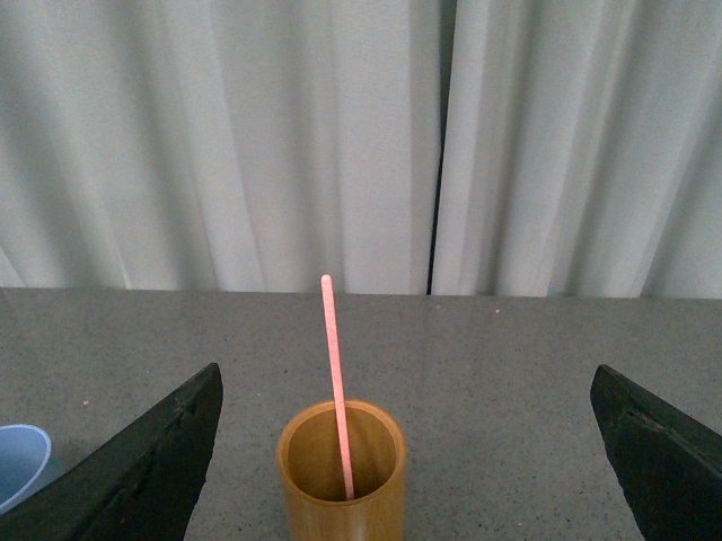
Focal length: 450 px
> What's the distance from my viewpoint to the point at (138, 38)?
53.6 cm
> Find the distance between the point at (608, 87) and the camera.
53.7 cm
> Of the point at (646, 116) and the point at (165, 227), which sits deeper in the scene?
the point at (165, 227)
